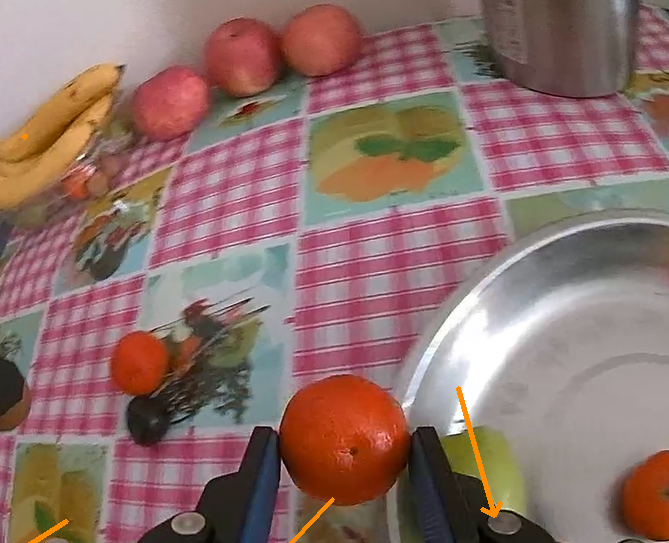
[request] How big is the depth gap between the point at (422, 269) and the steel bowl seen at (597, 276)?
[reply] Roughly 47 millimetres.
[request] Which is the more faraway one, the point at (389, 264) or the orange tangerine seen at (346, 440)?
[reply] The point at (389, 264).
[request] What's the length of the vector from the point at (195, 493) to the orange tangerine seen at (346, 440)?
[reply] Roughly 145 millimetres.
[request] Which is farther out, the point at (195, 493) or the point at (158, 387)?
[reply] The point at (158, 387).
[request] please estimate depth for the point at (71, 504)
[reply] Roughly 225 millimetres.
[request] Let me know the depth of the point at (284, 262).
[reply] Roughly 272 millimetres.
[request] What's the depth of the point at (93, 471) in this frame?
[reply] Roughly 234 millimetres.
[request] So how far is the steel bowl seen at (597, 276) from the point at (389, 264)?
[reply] Roughly 111 millimetres.
